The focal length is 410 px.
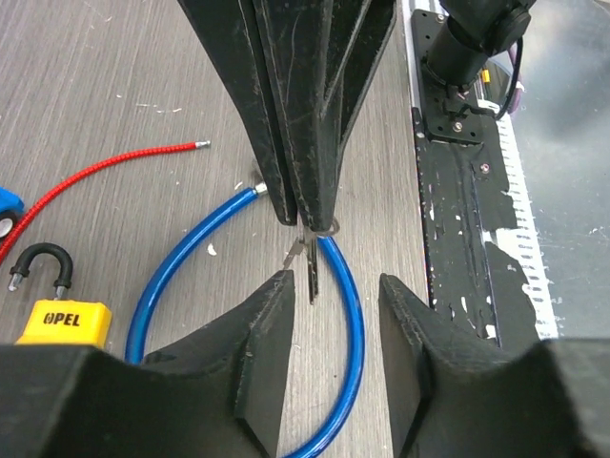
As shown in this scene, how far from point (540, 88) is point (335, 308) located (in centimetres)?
41.5

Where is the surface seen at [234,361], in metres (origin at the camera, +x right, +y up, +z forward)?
(-0.012, -0.023, 0.074)

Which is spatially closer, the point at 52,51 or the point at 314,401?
the point at 314,401

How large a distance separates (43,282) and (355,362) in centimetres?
23.7

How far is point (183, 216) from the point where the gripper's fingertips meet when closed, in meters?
0.234

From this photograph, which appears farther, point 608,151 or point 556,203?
point 608,151

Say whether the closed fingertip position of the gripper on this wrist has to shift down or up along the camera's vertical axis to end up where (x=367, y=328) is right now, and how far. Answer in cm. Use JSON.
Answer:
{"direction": "down", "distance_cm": 6.5}

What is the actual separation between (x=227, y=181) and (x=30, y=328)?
0.179 meters

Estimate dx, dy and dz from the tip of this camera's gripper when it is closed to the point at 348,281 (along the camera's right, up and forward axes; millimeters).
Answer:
(26, -26, 195)

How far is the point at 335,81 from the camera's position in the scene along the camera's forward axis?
115mm

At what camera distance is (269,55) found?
0.318 ft

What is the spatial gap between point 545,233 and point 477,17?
0.227 metres

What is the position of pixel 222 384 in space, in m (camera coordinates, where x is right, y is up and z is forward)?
(-0.012, -0.023, 0.063)

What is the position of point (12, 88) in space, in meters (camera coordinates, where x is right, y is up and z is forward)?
(-0.248, 0.120, 0.373)

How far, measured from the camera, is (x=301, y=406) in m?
0.308

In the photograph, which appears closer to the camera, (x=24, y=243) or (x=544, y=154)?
(x=24, y=243)

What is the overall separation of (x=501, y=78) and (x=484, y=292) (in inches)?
11.58

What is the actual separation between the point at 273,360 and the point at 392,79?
0.429m

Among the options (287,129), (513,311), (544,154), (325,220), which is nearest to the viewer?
(287,129)

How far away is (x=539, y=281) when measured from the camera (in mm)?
387

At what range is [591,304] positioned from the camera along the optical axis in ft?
1.271

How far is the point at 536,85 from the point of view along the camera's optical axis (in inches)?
20.16

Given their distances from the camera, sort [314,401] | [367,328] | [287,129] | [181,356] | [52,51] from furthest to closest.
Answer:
1. [52,51]
2. [367,328]
3. [314,401]
4. [287,129]
5. [181,356]

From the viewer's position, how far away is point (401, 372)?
0.303ft

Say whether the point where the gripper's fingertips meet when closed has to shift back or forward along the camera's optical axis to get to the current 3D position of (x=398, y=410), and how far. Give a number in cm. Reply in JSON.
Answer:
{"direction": "back", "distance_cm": 5.3}

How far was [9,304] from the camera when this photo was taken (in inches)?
11.93

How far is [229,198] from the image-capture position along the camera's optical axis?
0.367 m
